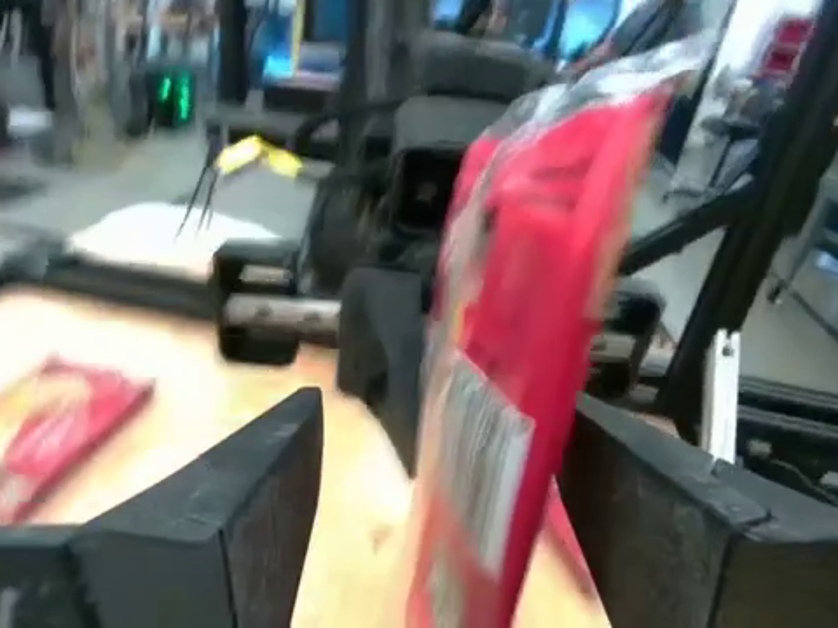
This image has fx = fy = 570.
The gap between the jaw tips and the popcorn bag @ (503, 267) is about 0.03 m.
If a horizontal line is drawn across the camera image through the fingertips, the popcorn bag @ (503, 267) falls above it.
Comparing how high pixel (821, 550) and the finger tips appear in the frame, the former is lower.
